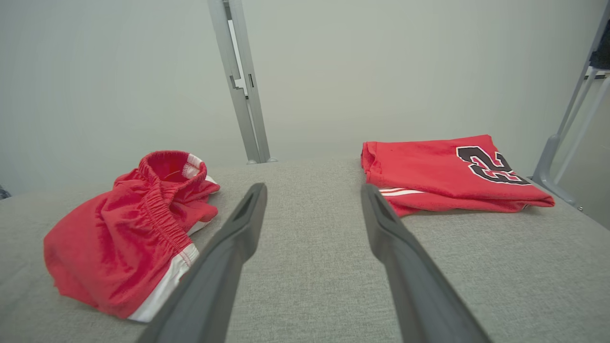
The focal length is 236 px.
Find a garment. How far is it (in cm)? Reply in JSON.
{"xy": [128, 228], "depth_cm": 21.5}
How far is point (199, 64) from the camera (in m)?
0.64
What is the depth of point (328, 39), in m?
0.61
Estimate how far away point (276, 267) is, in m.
0.24
